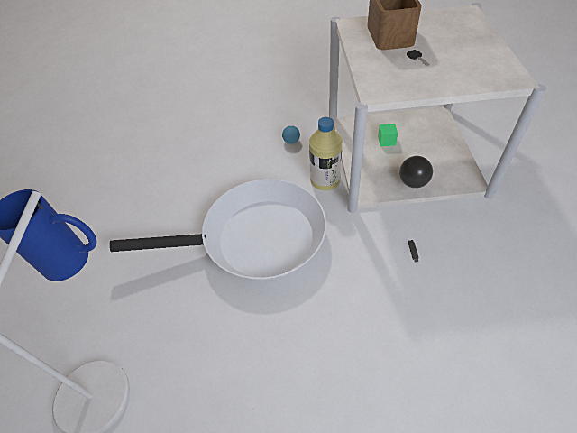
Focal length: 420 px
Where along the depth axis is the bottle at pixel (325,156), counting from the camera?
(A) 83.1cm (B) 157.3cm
(A)
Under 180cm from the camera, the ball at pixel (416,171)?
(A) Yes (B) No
(A)
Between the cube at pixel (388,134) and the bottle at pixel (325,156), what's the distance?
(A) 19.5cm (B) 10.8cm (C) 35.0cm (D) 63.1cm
(A)
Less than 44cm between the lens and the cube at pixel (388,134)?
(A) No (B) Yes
(A)
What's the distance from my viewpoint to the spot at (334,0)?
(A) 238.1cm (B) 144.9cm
(B)
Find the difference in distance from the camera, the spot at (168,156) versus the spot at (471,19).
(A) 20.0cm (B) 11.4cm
(A)
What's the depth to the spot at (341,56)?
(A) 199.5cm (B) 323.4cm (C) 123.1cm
(C)
